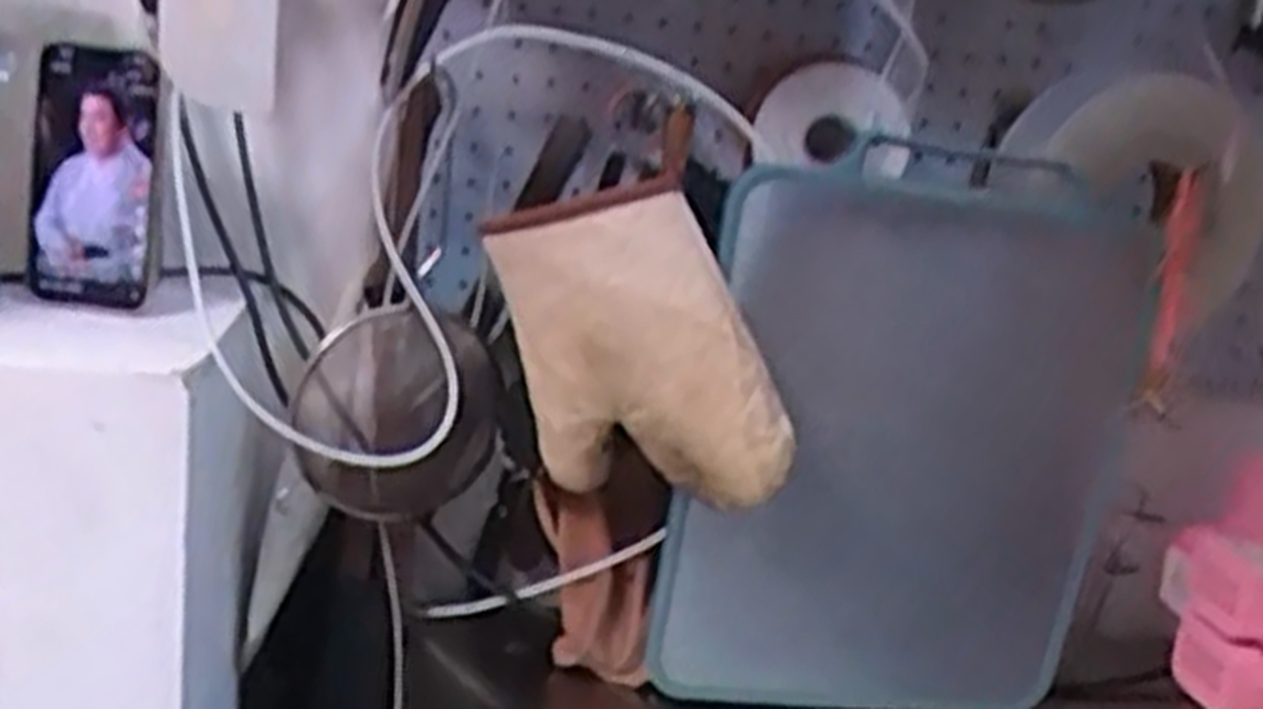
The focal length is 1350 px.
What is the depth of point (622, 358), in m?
0.784
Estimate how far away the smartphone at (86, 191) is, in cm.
84.1
